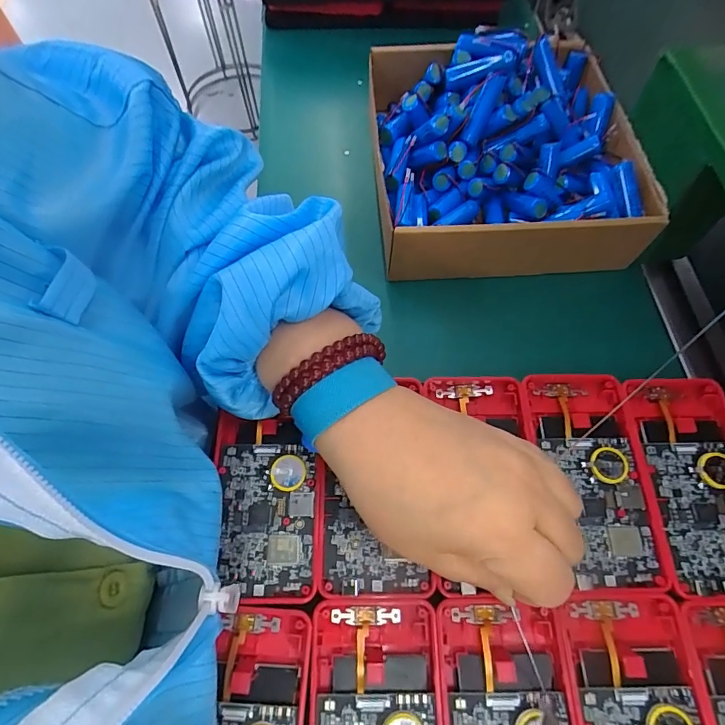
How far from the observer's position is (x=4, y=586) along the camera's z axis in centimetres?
15.1

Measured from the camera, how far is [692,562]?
9.55 inches

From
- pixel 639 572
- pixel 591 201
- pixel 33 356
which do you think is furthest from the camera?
pixel 591 201

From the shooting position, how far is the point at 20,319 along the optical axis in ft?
0.514

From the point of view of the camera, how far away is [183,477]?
19.1cm

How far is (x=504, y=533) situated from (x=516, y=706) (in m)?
0.106

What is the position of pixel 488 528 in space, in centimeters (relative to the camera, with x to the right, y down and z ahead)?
(4.9, 6.5, 17.5)

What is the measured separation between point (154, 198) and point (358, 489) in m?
0.173

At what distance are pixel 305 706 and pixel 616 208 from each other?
1.149 ft

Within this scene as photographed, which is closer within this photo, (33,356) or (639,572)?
(33,356)

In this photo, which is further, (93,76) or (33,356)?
(93,76)

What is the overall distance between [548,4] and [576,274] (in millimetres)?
346

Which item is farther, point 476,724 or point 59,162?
point 476,724

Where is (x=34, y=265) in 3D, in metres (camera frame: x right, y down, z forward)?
(-0.122, -0.036, 0.166)

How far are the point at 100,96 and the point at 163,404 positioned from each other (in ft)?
0.540

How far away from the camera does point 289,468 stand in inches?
10.11

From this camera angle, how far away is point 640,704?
0.699ft

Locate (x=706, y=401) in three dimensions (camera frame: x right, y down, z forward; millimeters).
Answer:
(216, 24, 280)

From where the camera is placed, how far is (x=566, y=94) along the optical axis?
36.7cm

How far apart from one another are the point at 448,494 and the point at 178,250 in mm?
164

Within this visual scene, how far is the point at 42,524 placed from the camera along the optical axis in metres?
0.115

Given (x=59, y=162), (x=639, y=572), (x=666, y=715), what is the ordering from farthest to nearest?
(x=639, y=572), (x=666, y=715), (x=59, y=162)

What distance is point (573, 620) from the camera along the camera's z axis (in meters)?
0.233
